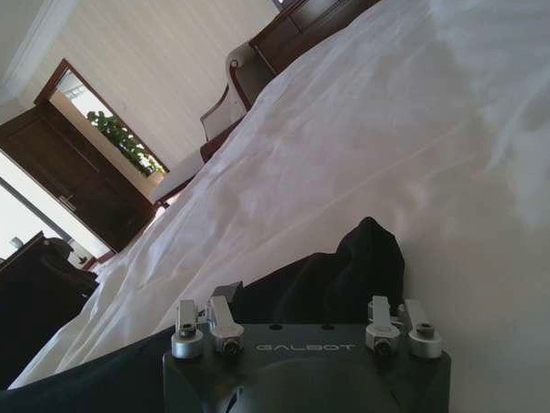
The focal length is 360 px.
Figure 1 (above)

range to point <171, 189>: 384.6 centimetres
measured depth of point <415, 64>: 43.5 centimetres
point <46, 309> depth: 297.4 centimetres
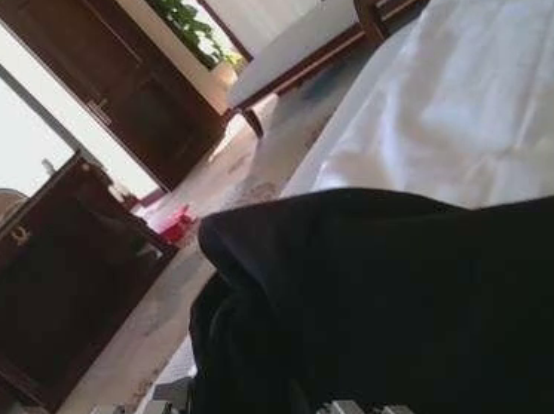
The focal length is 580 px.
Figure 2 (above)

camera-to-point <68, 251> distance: 321.0 centimetres
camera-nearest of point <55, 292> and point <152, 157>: Point <55, 292>
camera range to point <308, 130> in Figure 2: 337.9 centimetres
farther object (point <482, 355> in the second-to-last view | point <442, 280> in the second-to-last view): Point <442, 280> in the second-to-last view
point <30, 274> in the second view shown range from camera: 296.7 centimetres
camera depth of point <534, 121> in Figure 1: 21.5 centimetres
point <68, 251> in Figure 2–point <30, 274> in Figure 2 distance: 29.3 centimetres
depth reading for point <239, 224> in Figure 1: 41.0 centimetres
